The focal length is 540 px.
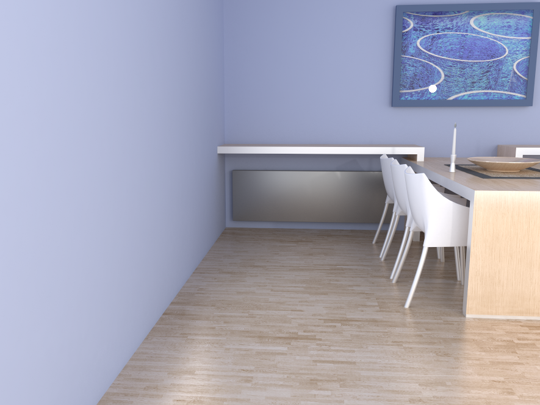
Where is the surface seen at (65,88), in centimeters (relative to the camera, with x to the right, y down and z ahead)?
(-68, -38, 180)

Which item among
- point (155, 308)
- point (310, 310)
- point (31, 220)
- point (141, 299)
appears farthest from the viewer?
point (310, 310)

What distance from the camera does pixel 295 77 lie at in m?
5.19

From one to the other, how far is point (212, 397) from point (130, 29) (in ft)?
5.42

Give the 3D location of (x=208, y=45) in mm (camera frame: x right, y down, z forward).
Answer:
(-499, -1269, 4383)

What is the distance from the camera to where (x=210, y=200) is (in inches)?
179

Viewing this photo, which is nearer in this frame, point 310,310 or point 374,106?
point 310,310

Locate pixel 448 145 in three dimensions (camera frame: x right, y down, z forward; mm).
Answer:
(1688, -540, 5198)

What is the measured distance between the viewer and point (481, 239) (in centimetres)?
298

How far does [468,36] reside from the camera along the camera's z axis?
4.96m

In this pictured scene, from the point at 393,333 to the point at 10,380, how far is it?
1926 millimetres

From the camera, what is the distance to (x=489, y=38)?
195 inches

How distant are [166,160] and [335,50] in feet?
8.62

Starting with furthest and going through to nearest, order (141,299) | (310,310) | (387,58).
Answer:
(387,58) > (310,310) > (141,299)

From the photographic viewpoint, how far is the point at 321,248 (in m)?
4.61

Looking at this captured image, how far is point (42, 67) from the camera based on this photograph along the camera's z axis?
164 centimetres

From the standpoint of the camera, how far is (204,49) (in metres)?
4.23

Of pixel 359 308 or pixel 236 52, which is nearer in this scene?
pixel 359 308

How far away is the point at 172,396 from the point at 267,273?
1776 millimetres

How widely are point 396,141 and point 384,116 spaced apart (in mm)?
272

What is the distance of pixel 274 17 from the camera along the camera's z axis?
512 cm

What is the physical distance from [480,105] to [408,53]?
0.82m

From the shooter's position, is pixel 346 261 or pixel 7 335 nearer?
pixel 7 335
